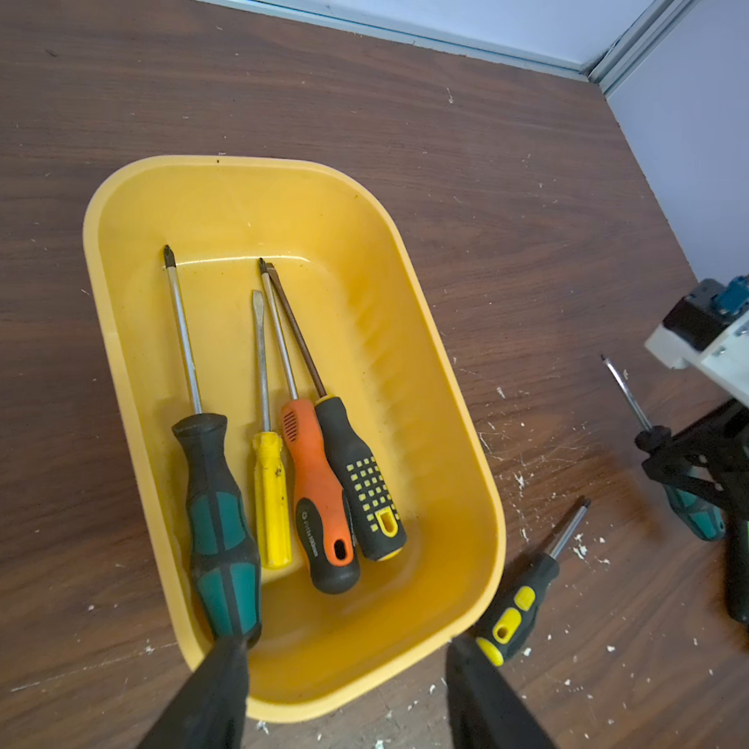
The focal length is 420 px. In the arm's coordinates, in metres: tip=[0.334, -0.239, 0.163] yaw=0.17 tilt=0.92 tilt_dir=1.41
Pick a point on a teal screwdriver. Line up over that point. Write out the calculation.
Teal screwdriver: pixel (226, 568)
Where the gripper would land: (242, 613)
Error right in the picture ~ -0.009 m
Error up in the picture ~ 0.018 m
Picture right, in the arm's axes = (cos(yaw), sin(yaw)) = (cos(0.17), sin(0.17)) = (0.986, 0.169)
Picture up, in the arm's axes = (-sin(yaw), cos(yaw)) = (-0.169, 0.986)
Move = error right * picture right + error up * picture up = -0.009 * (0.986, 0.169) + 0.018 * (-0.169, 0.986) = (-0.012, 0.016) m
Target = tip + move = (0.334, -0.239) + (-0.012, 0.016) = (0.322, -0.223) m
Length of the move = sqrt((-0.012)**2 + 0.016**2) = 0.02000 m
Lined up already (within 0.02 m)? 0.02000 >= 0.02, so no
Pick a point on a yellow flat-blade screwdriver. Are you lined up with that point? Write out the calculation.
Yellow flat-blade screwdriver: pixel (272, 510)
Where the gripper would land: (242, 613)
Error right in the picture ~ 0.014 m
Error up in the picture ~ 0.045 m
Picture right, in the arm's axes = (cos(yaw), sin(yaw)) = (cos(0.17), sin(0.17)) = (0.986, 0.169)
Picture up, in the arm's axes = (-sin(yaw), cos(yaw)) = (-0.169, 0.986)
Move = error right * picture right + error up * picture up = 0.014 * (0.986, 0.169) + 0.045 * (-0.169, 0.986) = (0.006, 0.047) m
Target = tip + move = (0.334, -0.239) + (0.006, 0.047) = (0.340, -0.192) m
Length of the move = sqrt(0.006**2 + 0.047**2) = 0.047 m
Lined up (within 0.02 m)? 0.047 >= 0.02, so no
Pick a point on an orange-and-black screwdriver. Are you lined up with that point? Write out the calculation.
Orange-and-black screwdriver: pixel (322, 513)
Where the gripper would land: (242, 613)
Error right in the picture ~ 0.038 m
Error up in the picture ~ 0.043 m
Picture right, in the arm's axes = (cos(yaw), sin(yaw)) = (cos(0.17), sin(0.17)) = (0.986, 0.169)
Picture up, in the arm's axes = (-sin(yaw), cos(yaw)) = (-0.169, 0.986)
Move = error right * picture right + error up * picture up = 0.038 * (0.986, 0.169) + 0.043 * (-0.169, 0.986) = (0.030, 0.049) m
Target = tip + move = (0.334, -0.239) + (0.030, 0.049) = (0.364, -0.190) m
Length of the move = sqrt(0.030**2 + 0.049**2) = 0.057 m
Lined up (within 0.02 m)? 0.057 >= 0.02, so no
